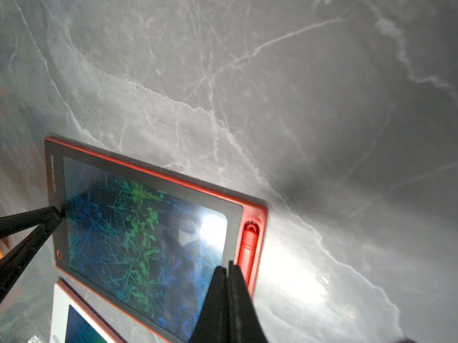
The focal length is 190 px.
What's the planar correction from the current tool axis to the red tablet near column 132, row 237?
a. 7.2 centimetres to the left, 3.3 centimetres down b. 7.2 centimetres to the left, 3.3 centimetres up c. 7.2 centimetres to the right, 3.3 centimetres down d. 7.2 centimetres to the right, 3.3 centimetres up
a.
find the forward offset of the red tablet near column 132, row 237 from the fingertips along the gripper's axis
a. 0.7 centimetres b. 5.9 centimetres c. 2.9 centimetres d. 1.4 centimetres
b.
